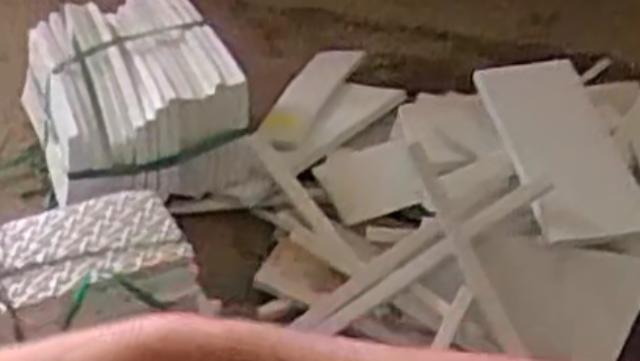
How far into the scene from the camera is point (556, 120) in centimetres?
112.5

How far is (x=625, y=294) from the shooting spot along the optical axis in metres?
0.977

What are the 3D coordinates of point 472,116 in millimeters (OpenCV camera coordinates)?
(165, -69, 1135)

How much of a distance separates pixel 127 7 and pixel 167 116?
24.5 cm

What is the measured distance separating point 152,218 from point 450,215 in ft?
0.977

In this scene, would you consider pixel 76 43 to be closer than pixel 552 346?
No

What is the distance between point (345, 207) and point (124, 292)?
0.969 ft

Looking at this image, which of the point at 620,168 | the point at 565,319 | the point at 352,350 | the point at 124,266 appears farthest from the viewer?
the point at 620,168

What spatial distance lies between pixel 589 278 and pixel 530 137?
0.651 ft

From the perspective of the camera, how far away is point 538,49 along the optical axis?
1543mm

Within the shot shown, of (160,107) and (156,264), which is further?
(160,107)

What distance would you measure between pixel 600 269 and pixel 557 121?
0.205 metres

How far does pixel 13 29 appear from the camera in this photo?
4.499 ft

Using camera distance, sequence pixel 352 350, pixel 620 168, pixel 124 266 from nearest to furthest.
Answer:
pixel 352 350 → pixel 124 266 → pixel 620 168

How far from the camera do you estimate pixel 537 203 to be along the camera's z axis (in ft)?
3.346

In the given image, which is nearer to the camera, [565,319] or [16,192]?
[565,319]

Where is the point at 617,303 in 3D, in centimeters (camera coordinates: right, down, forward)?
(27.8, 11.5, 97.9)

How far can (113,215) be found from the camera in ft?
3.073

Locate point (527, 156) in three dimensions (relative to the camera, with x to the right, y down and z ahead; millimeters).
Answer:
(215, -25, 1088)

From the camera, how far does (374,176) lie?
109.9 cm

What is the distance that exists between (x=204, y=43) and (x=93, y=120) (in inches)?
6.79

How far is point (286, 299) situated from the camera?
994 mm

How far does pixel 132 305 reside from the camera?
0.879 metres
